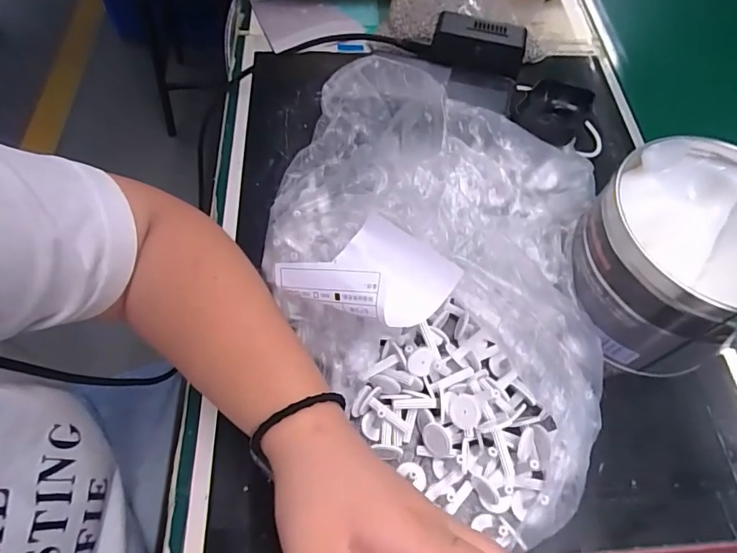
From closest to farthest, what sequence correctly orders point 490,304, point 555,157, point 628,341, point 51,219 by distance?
point 51,219 < point 490,304 < point 628,341 < point 555,157

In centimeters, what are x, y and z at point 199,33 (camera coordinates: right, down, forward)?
(-45.0, -64.7, 127.3)

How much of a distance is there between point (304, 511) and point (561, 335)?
0.588 ft

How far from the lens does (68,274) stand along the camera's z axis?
0.250 metres

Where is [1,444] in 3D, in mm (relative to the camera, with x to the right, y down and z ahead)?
(-174, 80, 227)

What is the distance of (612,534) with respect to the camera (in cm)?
28.6

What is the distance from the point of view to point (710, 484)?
11.97 inches

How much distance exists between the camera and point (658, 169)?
327 millimetres

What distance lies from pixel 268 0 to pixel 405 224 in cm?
38.4

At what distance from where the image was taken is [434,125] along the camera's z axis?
0.339 meters

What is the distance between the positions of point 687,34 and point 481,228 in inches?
65.34

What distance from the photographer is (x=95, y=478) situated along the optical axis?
28.3 cm

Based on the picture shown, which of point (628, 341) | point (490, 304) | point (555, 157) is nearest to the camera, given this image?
point (490, 304)

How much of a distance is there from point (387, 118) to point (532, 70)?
218 mm

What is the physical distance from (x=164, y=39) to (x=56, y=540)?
1.413 m

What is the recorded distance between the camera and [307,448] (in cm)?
21.9

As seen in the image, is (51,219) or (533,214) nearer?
(51,219)

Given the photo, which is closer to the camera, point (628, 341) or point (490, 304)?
point (490, 304)

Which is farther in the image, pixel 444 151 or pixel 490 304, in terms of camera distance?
pixel 444 151

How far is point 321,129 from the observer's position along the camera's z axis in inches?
15.52

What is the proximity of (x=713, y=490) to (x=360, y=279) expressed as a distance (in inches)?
10.34

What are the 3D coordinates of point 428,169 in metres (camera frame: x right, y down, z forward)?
(0.041, -0.074, 0.330)

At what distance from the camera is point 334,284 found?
0.861 feet
